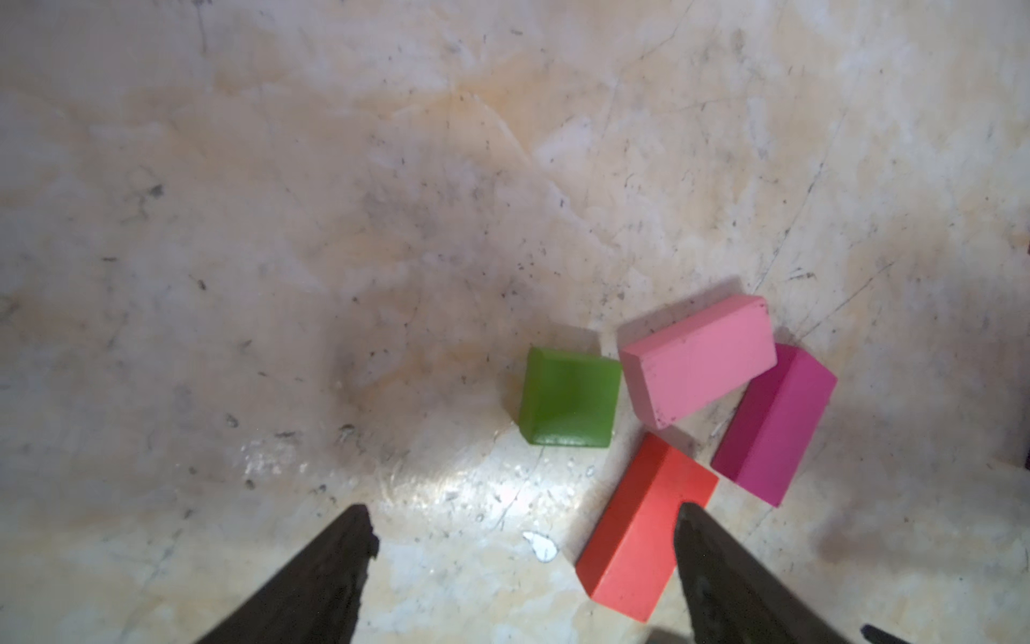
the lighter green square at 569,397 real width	3.3 cm
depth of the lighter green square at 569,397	12.2 cm
